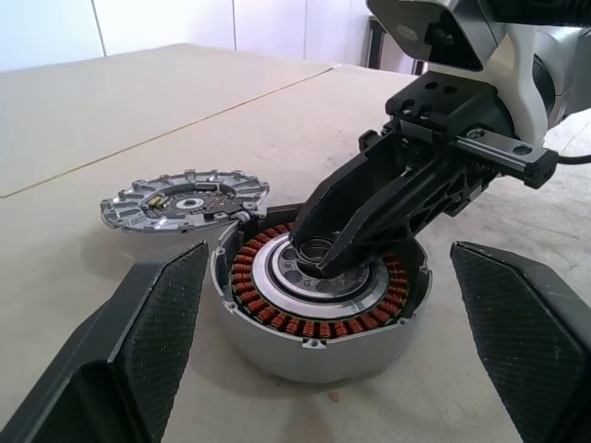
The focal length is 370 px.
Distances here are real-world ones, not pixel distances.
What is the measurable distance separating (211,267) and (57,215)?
0.471 feet

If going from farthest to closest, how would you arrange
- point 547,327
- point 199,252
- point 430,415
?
1. point 430,415
2. point 199,252
3. point 547,327

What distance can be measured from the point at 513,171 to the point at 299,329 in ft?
0.32

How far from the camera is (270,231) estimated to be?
0.574 feet

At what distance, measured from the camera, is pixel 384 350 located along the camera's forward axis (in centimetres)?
13.0

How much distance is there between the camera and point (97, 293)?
17.5cm

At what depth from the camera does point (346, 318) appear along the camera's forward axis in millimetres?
136

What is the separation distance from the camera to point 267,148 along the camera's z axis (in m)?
0.33

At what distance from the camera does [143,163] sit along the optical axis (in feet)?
0.96

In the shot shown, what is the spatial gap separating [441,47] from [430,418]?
0.14 metres

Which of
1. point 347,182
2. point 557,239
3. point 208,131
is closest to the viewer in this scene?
point 347,182

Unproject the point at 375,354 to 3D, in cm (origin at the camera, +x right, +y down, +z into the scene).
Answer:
(2.9, 4.7, 13.0)

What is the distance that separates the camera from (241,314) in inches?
5.18

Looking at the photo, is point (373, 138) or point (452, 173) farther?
point (373, 138)

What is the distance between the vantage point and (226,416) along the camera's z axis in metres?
0.13

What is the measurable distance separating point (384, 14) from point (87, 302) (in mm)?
180

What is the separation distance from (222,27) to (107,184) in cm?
76.8

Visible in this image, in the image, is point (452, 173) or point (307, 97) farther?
point (307, 97)

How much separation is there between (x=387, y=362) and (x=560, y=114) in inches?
5.60

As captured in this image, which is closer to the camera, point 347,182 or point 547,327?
point 547,327

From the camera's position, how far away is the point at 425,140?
0.16 m

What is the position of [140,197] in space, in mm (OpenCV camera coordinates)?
(-87, -15, 206)

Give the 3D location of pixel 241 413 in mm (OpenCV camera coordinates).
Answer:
(-19, 66, 127)
